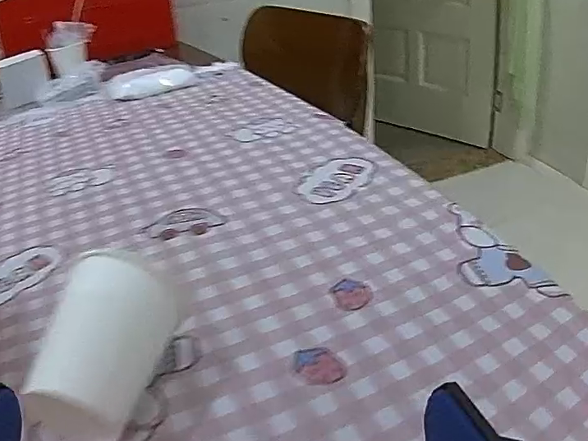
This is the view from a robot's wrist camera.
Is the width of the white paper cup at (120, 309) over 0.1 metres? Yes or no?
No.
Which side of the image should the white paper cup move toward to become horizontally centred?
right
